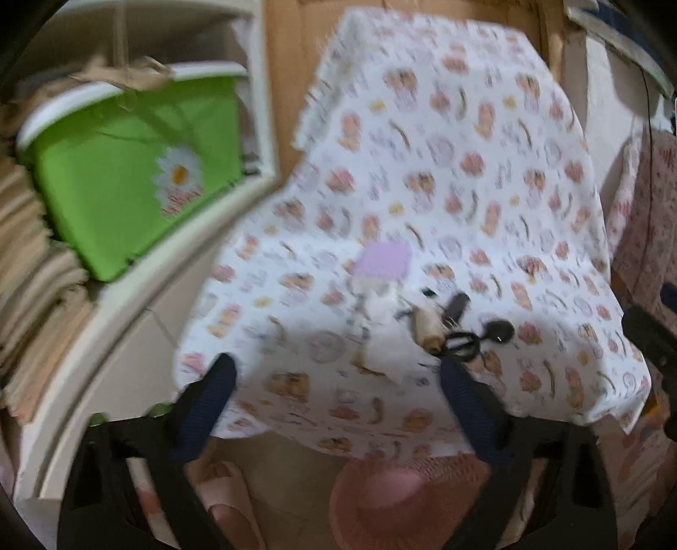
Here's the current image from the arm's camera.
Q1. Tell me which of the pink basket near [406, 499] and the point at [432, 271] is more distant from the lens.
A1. The pink basket near [406, 499].

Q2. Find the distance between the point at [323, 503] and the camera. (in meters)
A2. 0.401 m.

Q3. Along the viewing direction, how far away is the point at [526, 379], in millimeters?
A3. 175 mm.

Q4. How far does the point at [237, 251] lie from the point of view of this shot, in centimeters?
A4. 34.3 cm.

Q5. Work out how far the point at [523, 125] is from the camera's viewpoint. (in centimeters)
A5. 21.6 cm.

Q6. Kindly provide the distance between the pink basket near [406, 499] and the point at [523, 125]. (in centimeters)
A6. 67.9 cm.

